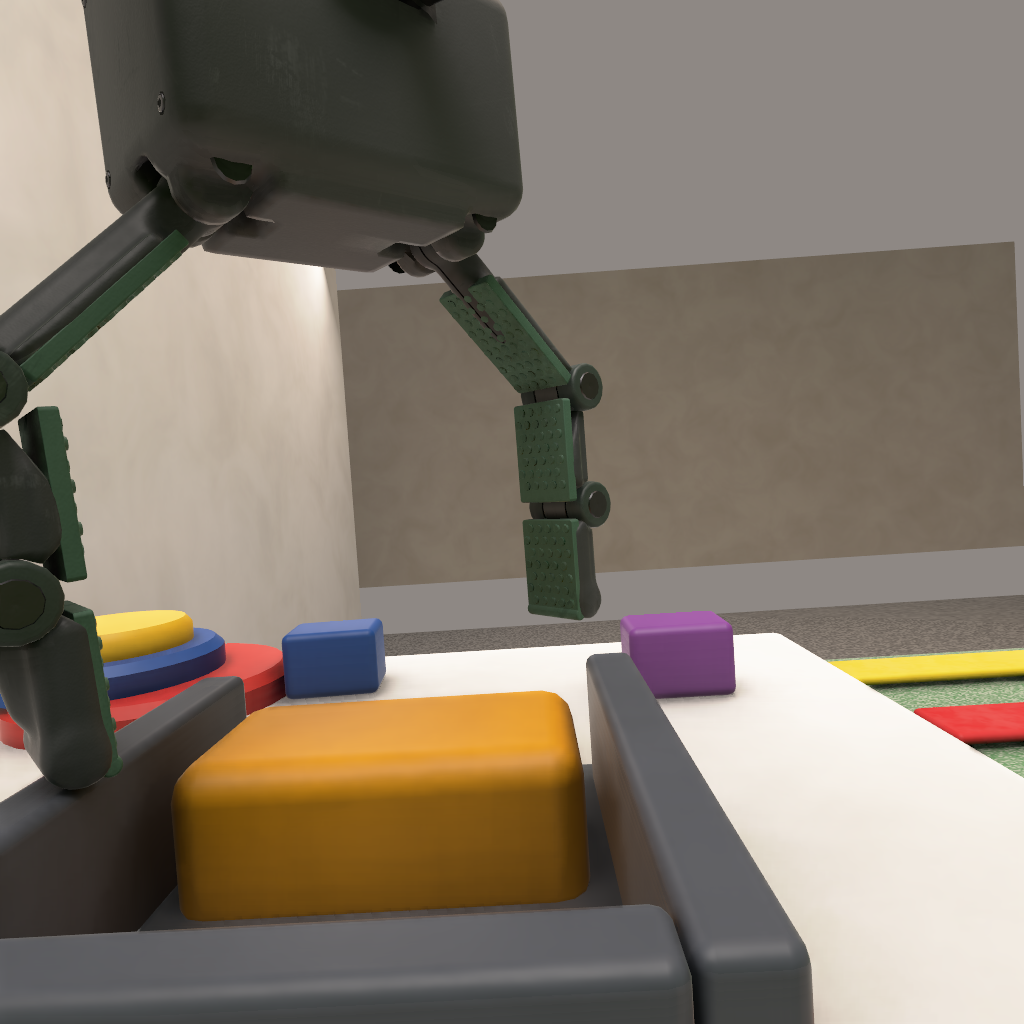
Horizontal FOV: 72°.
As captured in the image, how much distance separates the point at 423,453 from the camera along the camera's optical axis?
7075 millimetres

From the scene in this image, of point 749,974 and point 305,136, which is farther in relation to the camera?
point 305,136

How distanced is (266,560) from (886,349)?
6.634m

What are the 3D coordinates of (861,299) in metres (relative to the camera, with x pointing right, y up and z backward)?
(3.453, 2.099, -6.934)

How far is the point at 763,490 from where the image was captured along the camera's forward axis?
7029mm

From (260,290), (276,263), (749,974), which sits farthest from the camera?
(276,263)

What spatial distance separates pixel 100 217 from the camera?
1613mm

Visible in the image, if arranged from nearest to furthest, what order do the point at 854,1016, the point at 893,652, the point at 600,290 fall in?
1. the point at 854,1016
2. the point at 893,652
3. the point at 600,290

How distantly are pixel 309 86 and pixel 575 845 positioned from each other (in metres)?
0.174

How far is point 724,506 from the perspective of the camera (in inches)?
277.26

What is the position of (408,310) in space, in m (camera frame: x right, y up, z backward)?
(-1.035, 2.015, -7.019)

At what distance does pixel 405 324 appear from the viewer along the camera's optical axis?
23.049ft

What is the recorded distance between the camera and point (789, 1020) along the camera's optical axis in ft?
0.256

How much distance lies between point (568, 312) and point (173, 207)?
7.129m

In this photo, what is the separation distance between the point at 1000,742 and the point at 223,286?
232.2 centimetres

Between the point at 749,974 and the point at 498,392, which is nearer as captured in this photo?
the point at 749,974

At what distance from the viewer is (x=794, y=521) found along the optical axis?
7036 mm

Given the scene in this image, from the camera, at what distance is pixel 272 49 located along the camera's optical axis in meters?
0.145

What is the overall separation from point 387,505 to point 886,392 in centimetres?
510.4

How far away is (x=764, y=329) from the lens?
22.846 ft

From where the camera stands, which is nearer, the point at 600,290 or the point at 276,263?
the point at 276,263

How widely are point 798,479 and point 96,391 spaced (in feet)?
21.806

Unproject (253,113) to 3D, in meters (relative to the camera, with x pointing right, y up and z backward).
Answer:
(-0.052, 0.081, -0.142)
